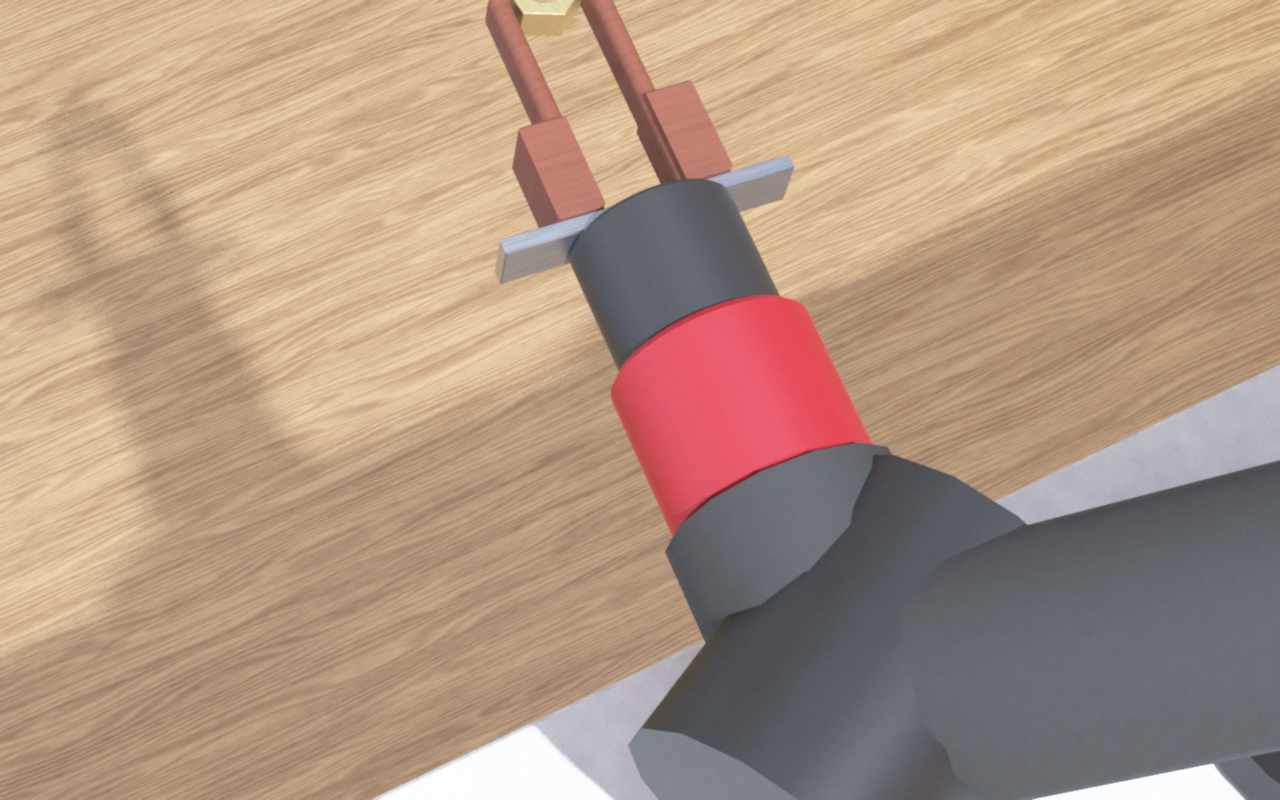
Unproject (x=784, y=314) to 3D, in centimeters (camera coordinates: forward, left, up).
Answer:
(83.7, -4.7, 2.8)

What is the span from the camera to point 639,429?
838mm

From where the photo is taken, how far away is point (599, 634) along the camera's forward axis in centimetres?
188.9

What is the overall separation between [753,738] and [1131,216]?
137.0 cm

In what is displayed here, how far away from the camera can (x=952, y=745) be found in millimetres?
762

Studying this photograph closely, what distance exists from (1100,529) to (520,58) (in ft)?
0.899

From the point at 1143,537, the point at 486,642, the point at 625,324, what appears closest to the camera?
the point at 1143,537

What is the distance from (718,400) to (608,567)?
110.4 centimetres

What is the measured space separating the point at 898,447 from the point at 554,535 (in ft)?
0.884

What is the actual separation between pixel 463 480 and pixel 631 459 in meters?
0.128

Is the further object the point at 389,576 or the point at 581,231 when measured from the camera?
the point at 389,576

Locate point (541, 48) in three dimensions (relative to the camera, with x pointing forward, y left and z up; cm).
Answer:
(213.4, 8.1, 29.0)

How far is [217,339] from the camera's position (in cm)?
200.7

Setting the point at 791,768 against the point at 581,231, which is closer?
the point at 791,768

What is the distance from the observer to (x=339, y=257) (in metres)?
2.041

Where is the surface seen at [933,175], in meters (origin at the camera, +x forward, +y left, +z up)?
(2.074, -0.235, 0.180)

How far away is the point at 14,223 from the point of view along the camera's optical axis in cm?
205.8

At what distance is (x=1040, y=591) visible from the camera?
748 millimetres

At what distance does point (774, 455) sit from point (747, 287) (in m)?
0.065

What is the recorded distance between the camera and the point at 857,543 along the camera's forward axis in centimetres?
79.0

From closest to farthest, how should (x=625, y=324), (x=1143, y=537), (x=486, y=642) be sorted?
(x=1143, y=537)
(x=625, y=324)
(x=486, y=642)

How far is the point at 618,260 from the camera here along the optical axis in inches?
33.46

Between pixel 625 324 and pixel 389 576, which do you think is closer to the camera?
pixel 625 324
